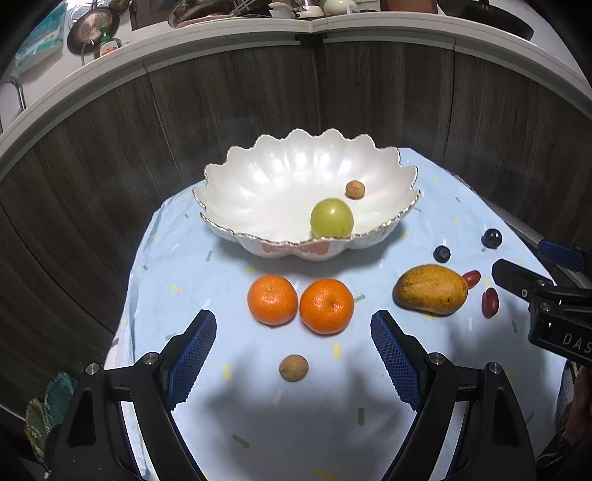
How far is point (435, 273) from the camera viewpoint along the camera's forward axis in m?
0.180

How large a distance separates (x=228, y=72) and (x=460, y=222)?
52.4 cm

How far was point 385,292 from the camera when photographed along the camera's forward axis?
0.211m

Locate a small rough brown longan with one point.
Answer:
[355,189]

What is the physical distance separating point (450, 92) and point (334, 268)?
1.445 ft

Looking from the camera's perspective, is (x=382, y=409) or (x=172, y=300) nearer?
(x=382, y=409)

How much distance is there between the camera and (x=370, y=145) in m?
0.320

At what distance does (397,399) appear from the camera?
0.138 m

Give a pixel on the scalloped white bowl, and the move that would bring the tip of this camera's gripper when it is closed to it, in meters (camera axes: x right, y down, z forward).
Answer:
(258, 184), offset (-0.055, -0.141, 0.219)

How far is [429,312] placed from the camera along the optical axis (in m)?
0.186

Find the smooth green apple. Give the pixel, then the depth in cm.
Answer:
(330, 218), 23.0 cm

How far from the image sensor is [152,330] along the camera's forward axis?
200 millimetres

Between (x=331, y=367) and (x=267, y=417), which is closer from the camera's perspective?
(x=267, y=417)

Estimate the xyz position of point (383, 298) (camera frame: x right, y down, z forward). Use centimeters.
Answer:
(8.8, 4.6, 20.7)

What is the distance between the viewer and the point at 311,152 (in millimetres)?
368

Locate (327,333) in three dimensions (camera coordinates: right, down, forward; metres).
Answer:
(0.028, 0.067, 0.178)

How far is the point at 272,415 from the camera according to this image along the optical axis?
0.144m

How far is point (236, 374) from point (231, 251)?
148 millimetres

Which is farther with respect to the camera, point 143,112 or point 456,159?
point 456,159

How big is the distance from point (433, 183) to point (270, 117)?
0.412 meters
